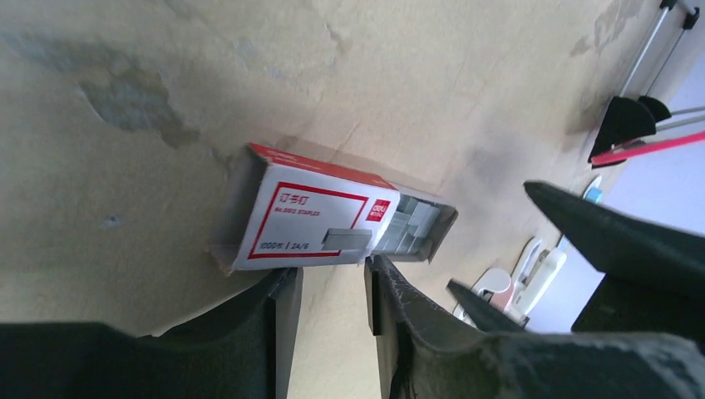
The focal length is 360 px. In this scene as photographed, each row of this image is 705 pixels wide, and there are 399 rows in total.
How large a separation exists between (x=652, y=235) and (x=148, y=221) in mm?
185

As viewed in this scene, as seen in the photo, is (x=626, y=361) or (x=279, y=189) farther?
(x=279, y=189)

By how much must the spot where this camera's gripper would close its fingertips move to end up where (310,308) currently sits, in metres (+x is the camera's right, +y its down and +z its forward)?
(-0.016, 0.028, 0.030)

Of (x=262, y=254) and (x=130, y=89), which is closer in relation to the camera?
(x=130, y=89)

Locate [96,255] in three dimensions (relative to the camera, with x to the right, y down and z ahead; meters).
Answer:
(-0.070, 0.014, 0.094)

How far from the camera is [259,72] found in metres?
0.099

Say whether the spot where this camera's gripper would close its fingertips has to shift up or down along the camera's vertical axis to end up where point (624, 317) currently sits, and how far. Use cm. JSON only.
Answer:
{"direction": "down", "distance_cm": 3.1}

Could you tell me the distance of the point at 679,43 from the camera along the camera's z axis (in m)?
0.443

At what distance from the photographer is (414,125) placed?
159 millimetres

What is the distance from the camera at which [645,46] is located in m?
0.336

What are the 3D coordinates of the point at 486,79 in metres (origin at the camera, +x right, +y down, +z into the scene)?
(0.066, -0.063, 0.182)

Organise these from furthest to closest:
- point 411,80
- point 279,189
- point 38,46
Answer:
point 411,80 → point 279,189 → point 38,46

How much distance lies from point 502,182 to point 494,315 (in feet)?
0.482

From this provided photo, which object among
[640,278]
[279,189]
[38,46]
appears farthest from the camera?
[640,278]

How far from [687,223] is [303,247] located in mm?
768

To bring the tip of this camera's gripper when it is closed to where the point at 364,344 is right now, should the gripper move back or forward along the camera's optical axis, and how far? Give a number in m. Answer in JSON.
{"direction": "forward", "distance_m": 0.099}

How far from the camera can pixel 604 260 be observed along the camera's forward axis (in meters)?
0.177

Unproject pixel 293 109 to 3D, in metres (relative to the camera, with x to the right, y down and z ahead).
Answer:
(-0.020, -0.030, 0.113)

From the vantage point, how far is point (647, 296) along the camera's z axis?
0.172m

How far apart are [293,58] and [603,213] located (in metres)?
0.141

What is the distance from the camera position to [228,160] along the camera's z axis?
0.350ft

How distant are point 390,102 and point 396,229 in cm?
6.2

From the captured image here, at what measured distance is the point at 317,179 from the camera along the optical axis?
0.365 feet

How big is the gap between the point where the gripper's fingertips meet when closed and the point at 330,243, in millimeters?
20

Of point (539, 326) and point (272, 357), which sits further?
point (539, 326)

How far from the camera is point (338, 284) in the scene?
0.184 meters

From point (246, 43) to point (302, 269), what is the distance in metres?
0.083
